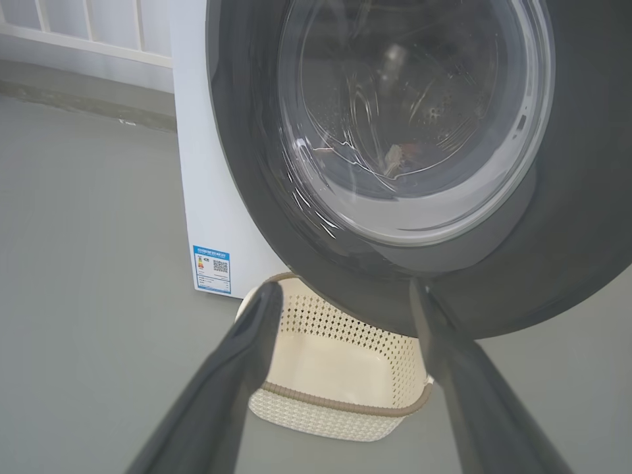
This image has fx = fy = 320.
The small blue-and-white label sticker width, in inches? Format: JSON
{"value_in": 2.5}
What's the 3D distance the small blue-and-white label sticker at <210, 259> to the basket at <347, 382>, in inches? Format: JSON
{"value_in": 12.4}
